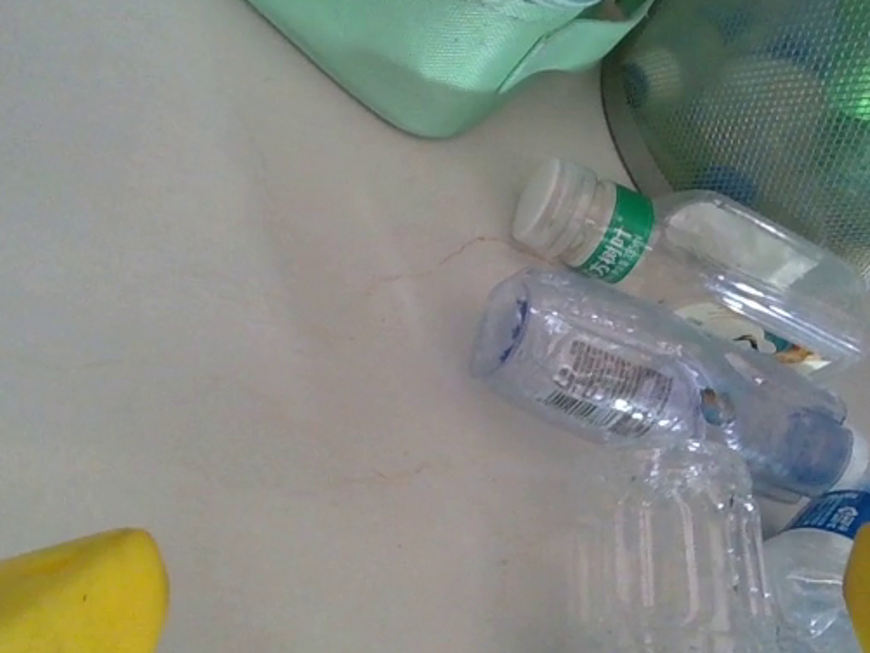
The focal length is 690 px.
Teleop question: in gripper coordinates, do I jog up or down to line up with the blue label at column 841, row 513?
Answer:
Down.
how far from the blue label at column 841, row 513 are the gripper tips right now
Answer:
Approximately 22.4 centimeters.
